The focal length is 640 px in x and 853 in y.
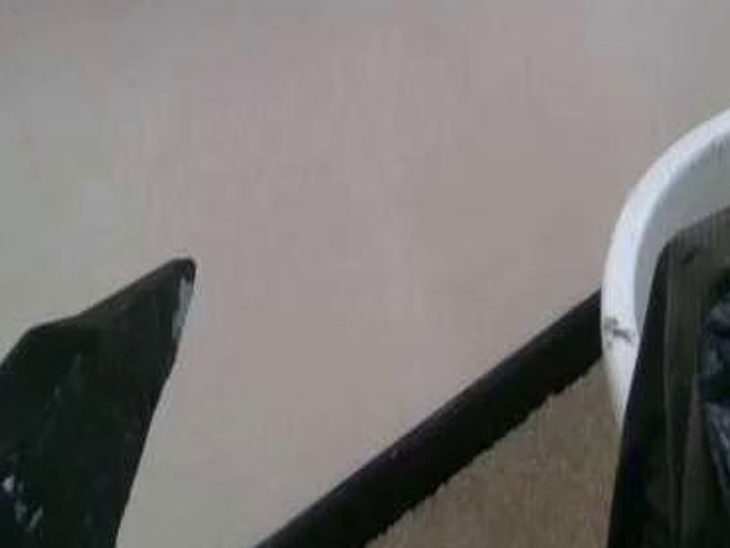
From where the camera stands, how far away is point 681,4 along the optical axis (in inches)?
19.74

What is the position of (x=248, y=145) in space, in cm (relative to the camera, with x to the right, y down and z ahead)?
(-6.5, -5.4, 36.5)

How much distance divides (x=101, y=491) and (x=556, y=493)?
46.3cm

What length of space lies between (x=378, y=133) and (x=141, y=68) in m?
0.146

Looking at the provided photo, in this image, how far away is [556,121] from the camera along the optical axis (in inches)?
18.75

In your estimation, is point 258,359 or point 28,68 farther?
point 258,359

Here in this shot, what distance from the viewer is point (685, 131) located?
1.823 ft

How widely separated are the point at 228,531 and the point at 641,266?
0.324m

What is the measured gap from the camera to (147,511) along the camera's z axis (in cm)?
40.7

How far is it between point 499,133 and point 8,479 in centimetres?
41.4

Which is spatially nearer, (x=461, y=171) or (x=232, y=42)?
(x=232, y=42)

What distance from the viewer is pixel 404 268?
45.0 centimetres

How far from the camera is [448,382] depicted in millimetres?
508

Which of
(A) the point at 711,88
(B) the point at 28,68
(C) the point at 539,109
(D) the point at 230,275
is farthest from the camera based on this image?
(A) the point at 711,88

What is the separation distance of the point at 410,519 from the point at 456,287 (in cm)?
14.7

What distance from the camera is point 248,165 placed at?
368mm

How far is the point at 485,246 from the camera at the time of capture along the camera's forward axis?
1.579 feet

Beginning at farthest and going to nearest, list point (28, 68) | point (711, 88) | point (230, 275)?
1. point (711, 88)
2. point (230, 275)
3. point (28, 68)

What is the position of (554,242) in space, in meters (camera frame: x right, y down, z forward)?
(0.157, -0.019, 0.519)

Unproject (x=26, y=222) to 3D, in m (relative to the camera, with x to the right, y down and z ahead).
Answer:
(-0.166, -0.019, 0.319)

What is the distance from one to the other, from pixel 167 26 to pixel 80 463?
10.51 inches

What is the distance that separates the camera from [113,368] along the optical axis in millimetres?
97
